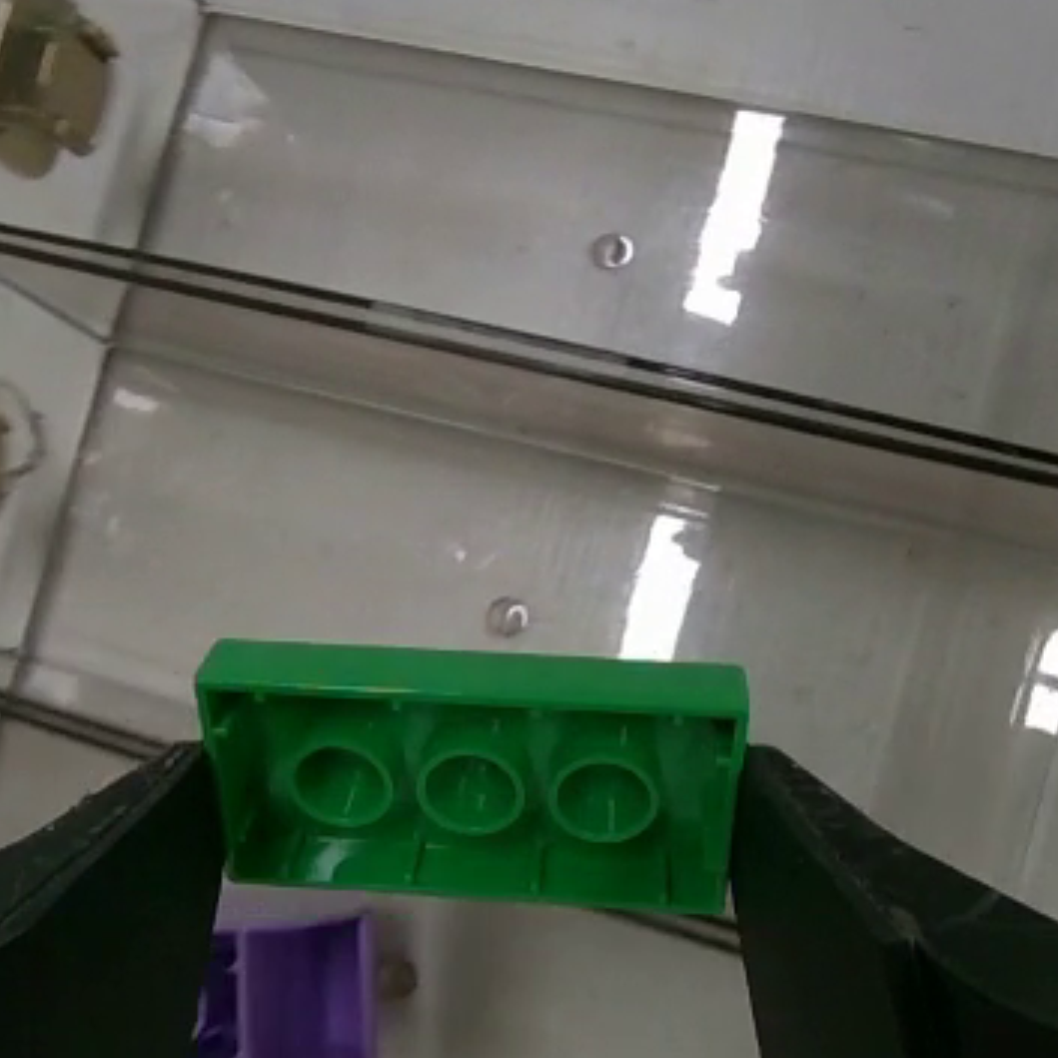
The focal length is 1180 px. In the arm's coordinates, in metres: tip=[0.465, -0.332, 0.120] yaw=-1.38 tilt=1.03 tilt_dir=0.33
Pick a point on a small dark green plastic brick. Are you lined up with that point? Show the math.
Small dark green plastic brick: at (379, 768)
Where the gripper would land, going straight down: (472, 770)
Error right in the picture ≈ -0.007 m
Error up in the picture ≈ -0.001 m
Picture right, in the arm's axes = (cos(yaw), sin(yaw)) = (cos(-1.38), sin(-1.38)) = (0.190, -0.982)
Picture up, in the arm's axes = (-sin(yaw), cos(yaw)) = (0.982, 0.190)
Move = error right × picture right + error up × picture up = -0.007 × (0.190, -0.982) + (-0.001) × (0.982, 0.190) = (-0.002, 0.007) m
New position = tip + move = (0.465, -0.332) + (-0.002, 0.007) = (0.463, -0.325) m
Length of the move = √((-0.002)² + 0.007²) = 0.007 m
Lined up (within 0.02 m)? 0.007 < 0.02, so yes
